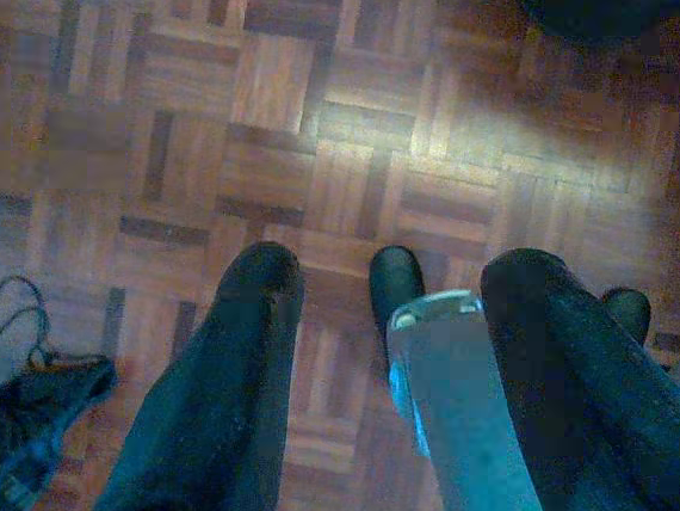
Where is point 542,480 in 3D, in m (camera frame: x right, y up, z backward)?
(0.032, -0.035, -0.075)

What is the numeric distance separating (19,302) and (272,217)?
0.378 meters

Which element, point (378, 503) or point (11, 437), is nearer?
point (11, 437)

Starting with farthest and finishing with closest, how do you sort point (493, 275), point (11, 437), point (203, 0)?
point (203, 0)
point (11, 437)
point (493, 275)

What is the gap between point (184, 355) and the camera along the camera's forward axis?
68mm

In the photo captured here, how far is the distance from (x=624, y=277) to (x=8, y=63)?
2.913 feet

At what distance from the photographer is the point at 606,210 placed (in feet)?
2.069

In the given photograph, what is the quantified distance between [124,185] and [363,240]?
337 mm

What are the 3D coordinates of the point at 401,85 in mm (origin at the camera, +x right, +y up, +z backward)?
(82, 227, -638)

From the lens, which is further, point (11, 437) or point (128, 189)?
point (128, 189)

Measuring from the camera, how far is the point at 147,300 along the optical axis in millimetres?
681

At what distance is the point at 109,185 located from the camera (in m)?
0.674

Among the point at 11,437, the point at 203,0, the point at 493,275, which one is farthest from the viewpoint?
the point at 203,0

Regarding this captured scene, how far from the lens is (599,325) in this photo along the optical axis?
6.9cm

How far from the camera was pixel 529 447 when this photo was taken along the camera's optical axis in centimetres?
8.1

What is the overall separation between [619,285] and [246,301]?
0.682 meters

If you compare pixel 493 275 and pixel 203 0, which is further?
pixel 203 0

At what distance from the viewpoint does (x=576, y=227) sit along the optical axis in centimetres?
63.4

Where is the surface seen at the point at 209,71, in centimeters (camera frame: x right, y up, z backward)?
(-17.7, 25.0, -65.5)

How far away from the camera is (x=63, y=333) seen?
0.693 m

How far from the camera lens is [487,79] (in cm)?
63.1

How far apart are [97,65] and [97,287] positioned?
1.002ft

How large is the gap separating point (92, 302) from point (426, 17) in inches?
23.66
